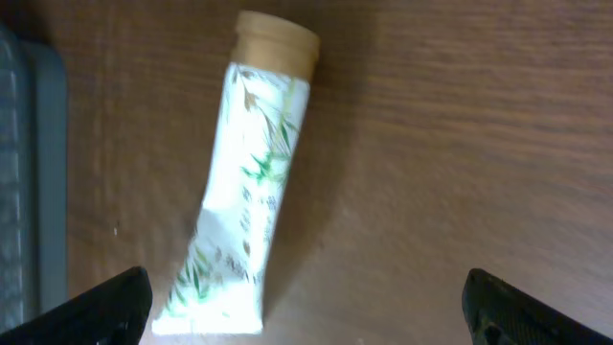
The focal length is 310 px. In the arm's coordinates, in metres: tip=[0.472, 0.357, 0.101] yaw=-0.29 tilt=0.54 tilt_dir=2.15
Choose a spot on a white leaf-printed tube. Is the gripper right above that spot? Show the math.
White leaf-printed tube: pixel (214, 305)
Spot straight below the gripper: (377, 215)
Offset right in the picture ≈ -0.097 m
Offset up in the picture ≈ -0.062 m
Picture right, in the arm's axes = (cos(yaw), sin(yaw)) = (cos(-0.29), sin(-0.29)) = (0.958, -0.286)
Picture up, in the arm's axes = (-sin(yaw), cos(yaw)) = (0.286, 0.958)
Move = offset right × picture right + offset up × picture up = -0.097 × (0.958, -0.286) + (-0.062) × (0.286, 0.958) = (-0.111, -0.032) m
Goal = tip + move = (0.472, 0.357) + (-0.111, -0.032) = (0.361, 0.325) m
Length of the move = √((-0.111)² + (-0.032)²) = 0.116 m
Lined up (within 0.02 m)? 0.116 ≥ 0.02, so no
